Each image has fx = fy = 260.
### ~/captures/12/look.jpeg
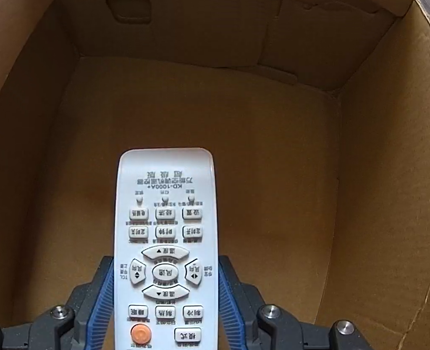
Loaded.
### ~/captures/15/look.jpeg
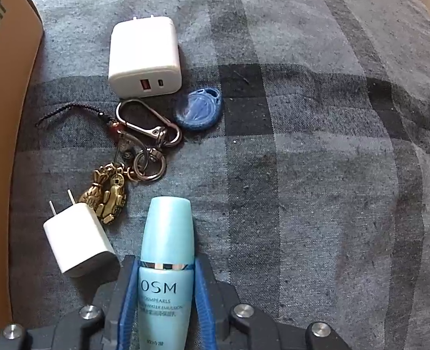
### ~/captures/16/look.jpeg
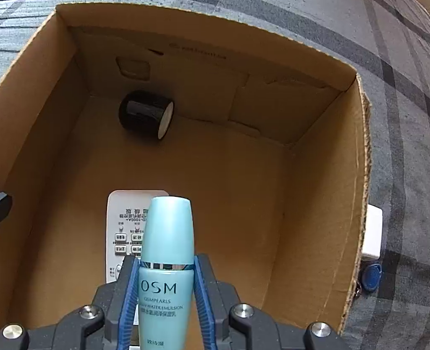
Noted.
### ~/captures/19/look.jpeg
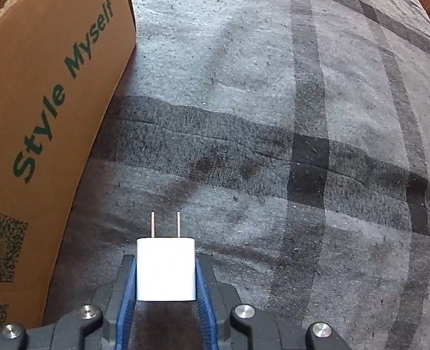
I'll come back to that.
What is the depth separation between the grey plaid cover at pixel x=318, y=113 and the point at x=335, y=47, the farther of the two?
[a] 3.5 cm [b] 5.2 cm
a
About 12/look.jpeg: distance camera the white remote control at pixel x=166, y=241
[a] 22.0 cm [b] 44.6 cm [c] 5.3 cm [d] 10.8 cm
d
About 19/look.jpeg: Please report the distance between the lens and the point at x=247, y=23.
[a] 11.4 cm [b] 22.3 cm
b
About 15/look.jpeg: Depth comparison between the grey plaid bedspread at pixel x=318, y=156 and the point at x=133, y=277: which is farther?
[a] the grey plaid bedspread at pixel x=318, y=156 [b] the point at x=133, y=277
a
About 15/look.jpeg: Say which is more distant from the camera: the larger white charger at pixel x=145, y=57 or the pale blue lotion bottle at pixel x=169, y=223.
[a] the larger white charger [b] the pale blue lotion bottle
a
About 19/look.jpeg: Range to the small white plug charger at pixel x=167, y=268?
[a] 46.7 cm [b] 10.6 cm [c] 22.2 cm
b
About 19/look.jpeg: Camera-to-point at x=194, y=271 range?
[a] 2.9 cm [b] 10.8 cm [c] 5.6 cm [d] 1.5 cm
b
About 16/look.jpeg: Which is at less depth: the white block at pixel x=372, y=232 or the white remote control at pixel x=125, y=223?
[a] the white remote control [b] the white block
a
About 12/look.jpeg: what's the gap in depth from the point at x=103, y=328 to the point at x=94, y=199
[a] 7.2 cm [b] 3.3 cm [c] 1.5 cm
a
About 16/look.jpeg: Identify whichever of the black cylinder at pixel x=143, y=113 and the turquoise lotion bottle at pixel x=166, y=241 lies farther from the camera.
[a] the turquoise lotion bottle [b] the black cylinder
b
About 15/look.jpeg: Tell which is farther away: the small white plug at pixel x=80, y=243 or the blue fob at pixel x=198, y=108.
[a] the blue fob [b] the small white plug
a
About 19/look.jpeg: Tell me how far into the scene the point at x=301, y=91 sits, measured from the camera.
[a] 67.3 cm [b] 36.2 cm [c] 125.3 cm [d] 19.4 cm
d
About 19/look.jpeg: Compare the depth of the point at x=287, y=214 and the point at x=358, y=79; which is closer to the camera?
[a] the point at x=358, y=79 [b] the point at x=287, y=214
b
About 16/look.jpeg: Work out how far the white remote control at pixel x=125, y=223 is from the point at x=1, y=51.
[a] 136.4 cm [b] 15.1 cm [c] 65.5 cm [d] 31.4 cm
d
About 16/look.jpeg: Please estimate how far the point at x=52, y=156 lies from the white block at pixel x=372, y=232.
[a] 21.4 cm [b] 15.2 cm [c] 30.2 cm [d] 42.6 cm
c
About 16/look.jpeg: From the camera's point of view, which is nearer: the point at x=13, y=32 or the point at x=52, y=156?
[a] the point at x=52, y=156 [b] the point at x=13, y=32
a
